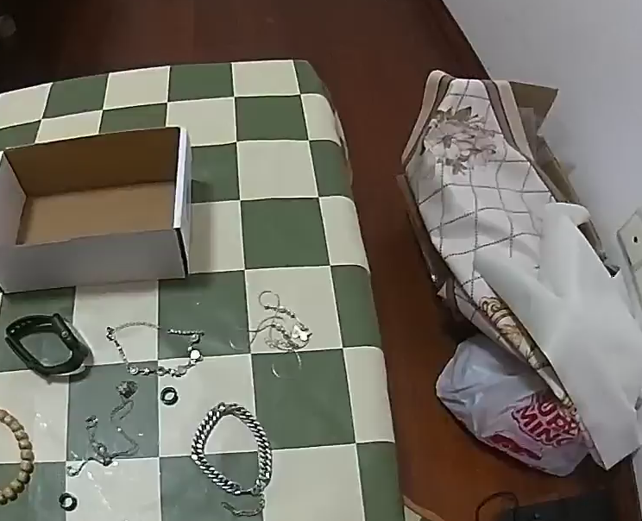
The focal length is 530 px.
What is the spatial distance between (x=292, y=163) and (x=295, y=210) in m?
0.062

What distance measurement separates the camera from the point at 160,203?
497 mm

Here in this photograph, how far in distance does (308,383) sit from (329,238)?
144 mm

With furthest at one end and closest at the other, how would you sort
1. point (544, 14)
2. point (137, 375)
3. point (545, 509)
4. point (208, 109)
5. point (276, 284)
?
1. point (544, 14)
2. point (545, 509)
3. point (208, 109)
4. point (276, 284)
5. point (137, 375)

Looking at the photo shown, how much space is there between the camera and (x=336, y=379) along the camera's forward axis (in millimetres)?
419

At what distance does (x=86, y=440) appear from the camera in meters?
0.366

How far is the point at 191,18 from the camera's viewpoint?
1474mm

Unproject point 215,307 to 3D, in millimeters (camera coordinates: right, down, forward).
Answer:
(-89, 39, 442)

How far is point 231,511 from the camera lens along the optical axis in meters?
0.351

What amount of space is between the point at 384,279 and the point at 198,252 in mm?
592

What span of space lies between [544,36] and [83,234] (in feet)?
3.357

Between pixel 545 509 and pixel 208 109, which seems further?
pixel 545 509

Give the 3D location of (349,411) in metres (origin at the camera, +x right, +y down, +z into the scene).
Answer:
(0.023, 0.118, 0.405)

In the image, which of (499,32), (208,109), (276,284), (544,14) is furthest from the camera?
(499,32)

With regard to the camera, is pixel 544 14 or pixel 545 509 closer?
pixel 545 509

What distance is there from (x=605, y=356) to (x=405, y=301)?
0.417 m

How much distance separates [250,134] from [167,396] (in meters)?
0.298

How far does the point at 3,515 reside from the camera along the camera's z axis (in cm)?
32.2

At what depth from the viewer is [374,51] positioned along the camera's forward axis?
145.2cm

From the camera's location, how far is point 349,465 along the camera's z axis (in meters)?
0.381

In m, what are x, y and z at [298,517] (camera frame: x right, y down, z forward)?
(-0.014, 0.186, 0.355)

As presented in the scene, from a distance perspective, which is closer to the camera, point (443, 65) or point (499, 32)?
point (499, 32)

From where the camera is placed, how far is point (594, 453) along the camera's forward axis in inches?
27.58
